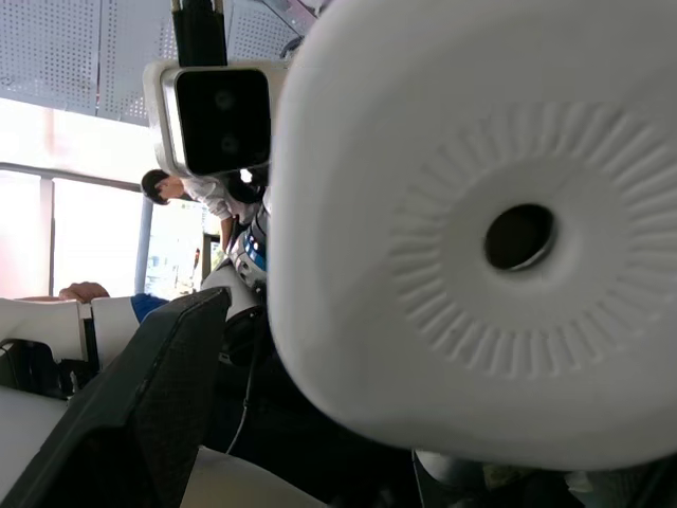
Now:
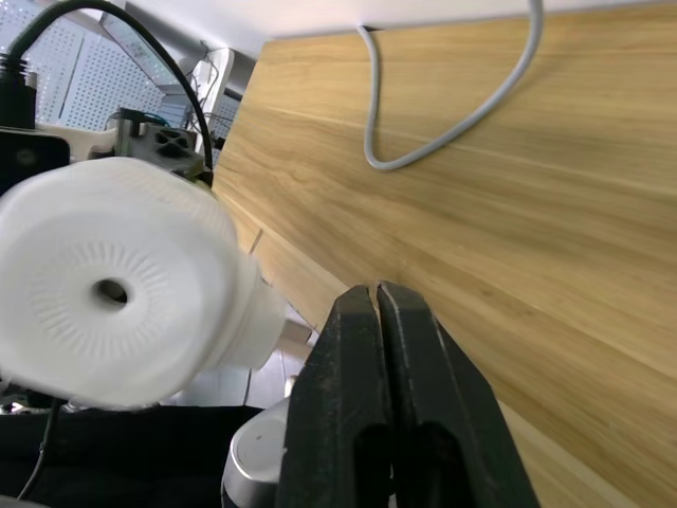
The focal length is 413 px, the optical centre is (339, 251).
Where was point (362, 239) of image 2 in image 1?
hidden
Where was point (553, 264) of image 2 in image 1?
out of view
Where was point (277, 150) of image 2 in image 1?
hidden
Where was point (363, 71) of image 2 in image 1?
out of view
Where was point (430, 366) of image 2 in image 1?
on the gripper
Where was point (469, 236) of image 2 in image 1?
out of view
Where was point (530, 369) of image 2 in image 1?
out of view
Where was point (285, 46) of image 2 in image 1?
out of view
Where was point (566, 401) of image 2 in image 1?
out of view
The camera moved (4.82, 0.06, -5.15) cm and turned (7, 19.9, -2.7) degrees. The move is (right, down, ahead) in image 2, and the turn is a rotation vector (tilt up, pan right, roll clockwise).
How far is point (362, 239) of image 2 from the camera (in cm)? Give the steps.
In image 1: hidden, so can't triangulate
Estimated depth ≈ 38.9 cm
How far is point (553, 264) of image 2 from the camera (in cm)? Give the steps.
In image 1: out of view, so can't triangulate
Estimated depth ≈ 24.8 cm
